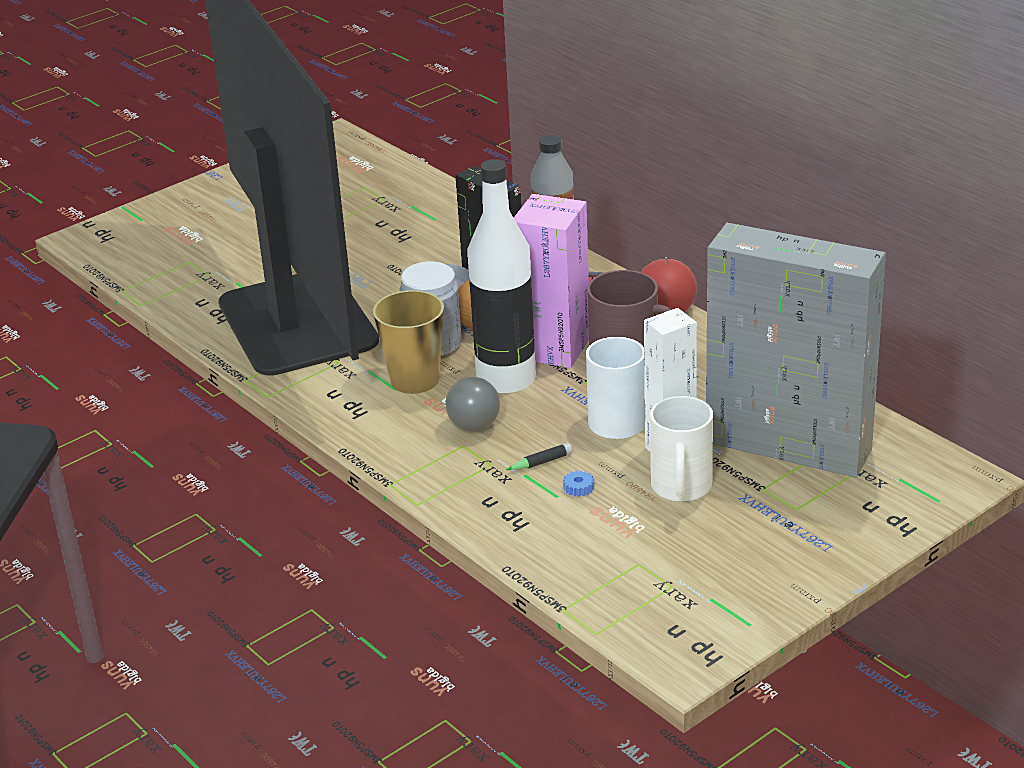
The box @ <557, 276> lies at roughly 2.38 meters from the camera.
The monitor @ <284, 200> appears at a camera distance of 2.43 meters.
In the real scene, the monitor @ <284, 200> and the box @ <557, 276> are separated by 0.36 meters, point to point.
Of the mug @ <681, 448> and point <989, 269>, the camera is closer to the mug @ <681, 448>.
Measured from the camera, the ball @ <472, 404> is 2.30 meters away.
